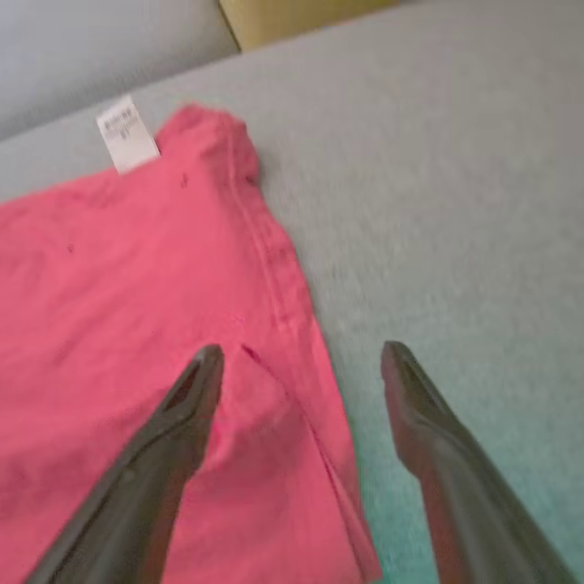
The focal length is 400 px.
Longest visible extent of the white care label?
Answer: At its longest, the white care label measures roughly 3.5 centimeters.
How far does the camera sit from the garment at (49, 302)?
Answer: The garment at (49, 302) has a depth from the camera of 19.4 centimeters.
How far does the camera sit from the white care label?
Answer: The depth at the white care label is 21.7 centimeters.
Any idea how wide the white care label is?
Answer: In reality, the white care label is 2.4 centimeters wide.
